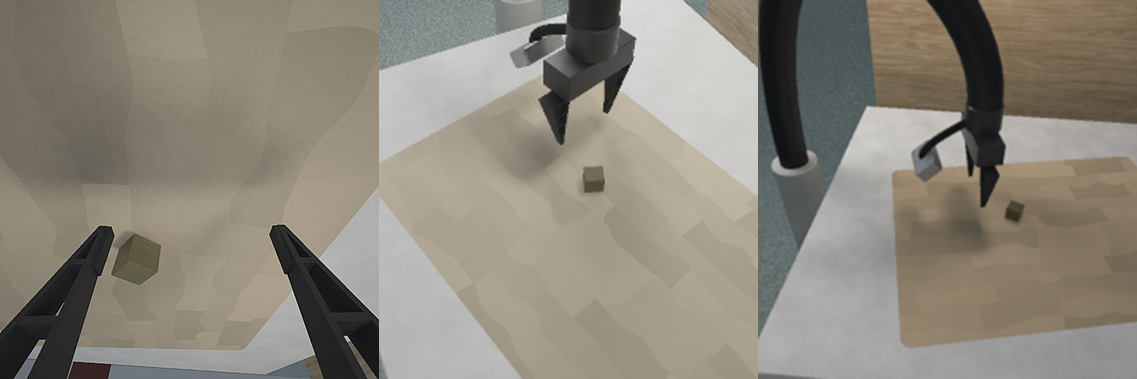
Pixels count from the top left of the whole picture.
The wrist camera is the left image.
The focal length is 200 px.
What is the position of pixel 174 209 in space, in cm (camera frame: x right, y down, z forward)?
(-1.1, 1.4, 14.7)

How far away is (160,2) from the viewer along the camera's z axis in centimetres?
7.7

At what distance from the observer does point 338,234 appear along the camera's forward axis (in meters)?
0.164

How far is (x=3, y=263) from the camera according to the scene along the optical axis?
193 millimetres

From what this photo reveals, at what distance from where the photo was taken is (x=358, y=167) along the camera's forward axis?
12.4 cm

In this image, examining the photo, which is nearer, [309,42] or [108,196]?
[309,42]

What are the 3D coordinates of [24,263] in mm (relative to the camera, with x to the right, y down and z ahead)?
(-156, 70, 193)

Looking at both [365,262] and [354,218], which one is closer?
[354,218]

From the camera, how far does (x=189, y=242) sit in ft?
0.562

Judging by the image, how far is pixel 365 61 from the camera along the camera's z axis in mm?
89

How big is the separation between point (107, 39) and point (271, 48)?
2.70 inches

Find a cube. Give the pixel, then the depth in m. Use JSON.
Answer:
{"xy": [137, 260], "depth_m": 0.149}

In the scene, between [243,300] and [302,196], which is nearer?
[302,196]

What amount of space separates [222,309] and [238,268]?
0.096 meters

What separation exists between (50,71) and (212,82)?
0.074 metres

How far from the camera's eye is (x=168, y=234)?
0.164 metres

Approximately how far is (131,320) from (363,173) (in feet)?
1.021

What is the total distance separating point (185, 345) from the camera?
1.169ft
